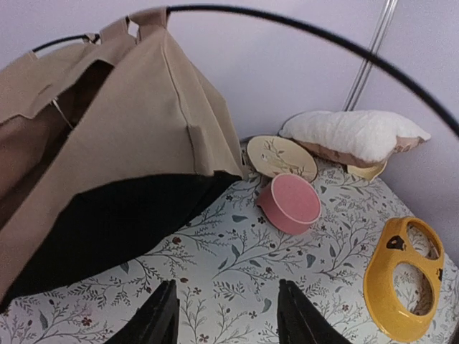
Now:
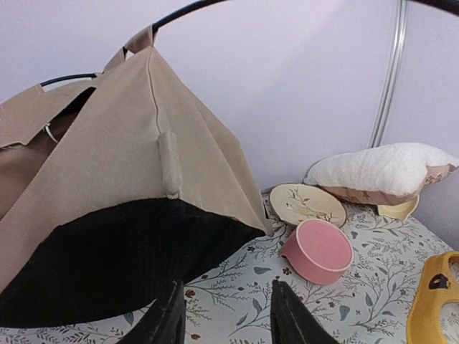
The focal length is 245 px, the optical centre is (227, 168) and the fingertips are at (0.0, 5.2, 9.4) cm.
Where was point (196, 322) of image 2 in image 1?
[184, 267]
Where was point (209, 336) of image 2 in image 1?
[196, 279]
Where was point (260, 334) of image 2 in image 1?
[239, 277]
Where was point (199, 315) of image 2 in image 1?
[186, 260]
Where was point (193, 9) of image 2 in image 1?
out of view
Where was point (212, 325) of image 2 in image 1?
[197, 269]
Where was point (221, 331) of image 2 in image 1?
[206, 274]
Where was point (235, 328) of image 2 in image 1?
[217, 271]
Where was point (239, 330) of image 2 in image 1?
[221, 273]
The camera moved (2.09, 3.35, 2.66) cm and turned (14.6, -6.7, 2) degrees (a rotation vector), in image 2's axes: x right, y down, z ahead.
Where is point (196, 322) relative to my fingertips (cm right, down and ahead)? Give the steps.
In image 1: (184, 267)
Lens distortion: too large to triangulate
Depth by eye ≈ 29.1 cm
Right of the camera ≈ -4.2 cm
Down from the camera ≈ 21.3 cm
From the fingertips = (right, down, depth) - fingertips = (-4.2, 21.3, 29.1) - (0.0, 5.2, 9.4) = (-4.2, 16.1, 19.7) cm
If I closed now, would that point be between the fingertips? no
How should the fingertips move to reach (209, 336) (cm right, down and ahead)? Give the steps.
In image 1: (196, 279)
Lens distortion: too large to triangulate
Depth by eye ≈ 27.4 cm
Right of the camera ≈ -2.3 cm
Down from the camera ≈ 22.4 cm
From the fingertips = (right, down, depth) - fingertips = (-2.3, 22.4, 27.4) - (0.0, 5.2, 9.4) = (-2.3, 17.2, 18.0) cm
If I closed now, would that point be between the fingertips? no
